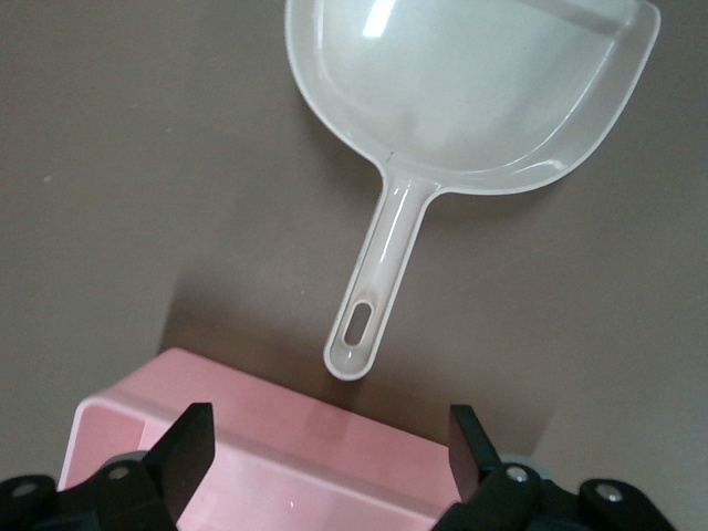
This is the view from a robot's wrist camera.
how far apart the spot at pixel x=314, y=322 and the spot at pixel x=68, y=374
Give it in centimeters. Digits only.
22.1
Depth reading at the spot at pixel x=615, y=303 (centimeters)? Digits only.
33.9
What is the true 3D distance from the spot at pixel x=430, y=219 to the spot at pixel x=615, y=303 (centimeters)? Digits only.
16.4
Estimate depth: the spot at pixel x=430, y=219. Give it in centimeters. Digits only.
32.9
